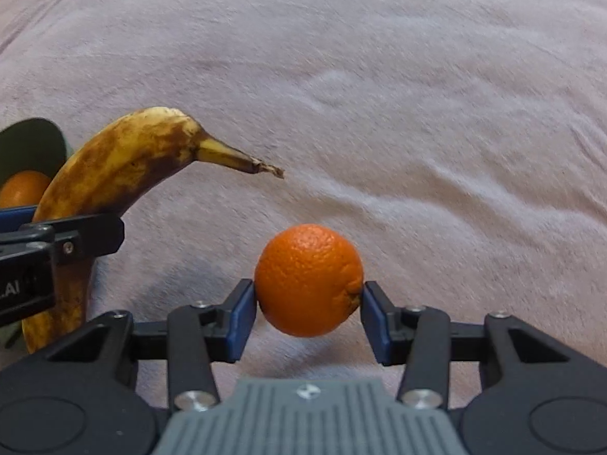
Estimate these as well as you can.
> distance the orange located at <308, 273> and the brown-spotted banana located at <147, 145>
9.1 centimeters
> I'm about to grab the orange located at <308, 273>. How wide is it?
3.9 centimeters
> Pick the farther one: the orange located at <308, 273> or the brown-spotted banana.
the brown-spotted banana
